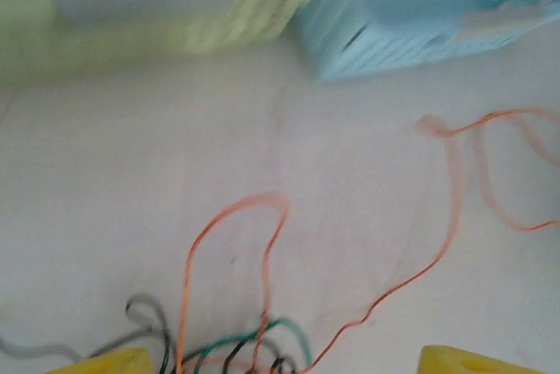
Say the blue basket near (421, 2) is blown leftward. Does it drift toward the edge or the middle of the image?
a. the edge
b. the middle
b.
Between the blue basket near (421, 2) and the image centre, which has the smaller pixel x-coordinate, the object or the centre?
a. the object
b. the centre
b.
